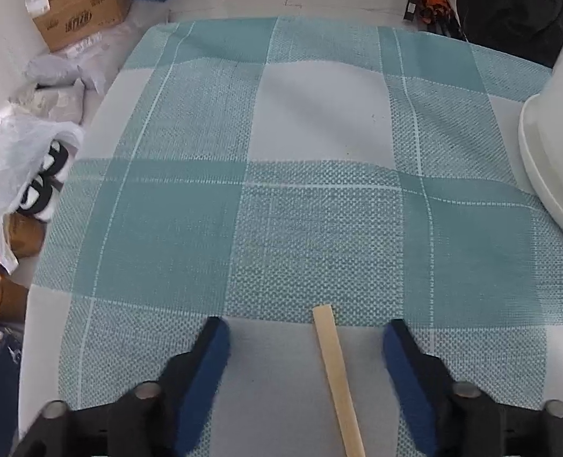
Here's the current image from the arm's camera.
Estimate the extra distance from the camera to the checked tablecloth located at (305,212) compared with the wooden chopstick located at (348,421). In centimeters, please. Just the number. 3.6
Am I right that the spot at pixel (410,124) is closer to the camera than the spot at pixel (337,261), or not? No.
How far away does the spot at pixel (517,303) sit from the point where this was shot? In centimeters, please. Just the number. 11.6
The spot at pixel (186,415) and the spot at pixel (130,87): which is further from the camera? spot at pixel (130,87)
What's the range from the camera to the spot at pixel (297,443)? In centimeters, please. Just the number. 10.4
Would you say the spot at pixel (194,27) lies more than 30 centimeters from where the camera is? No.
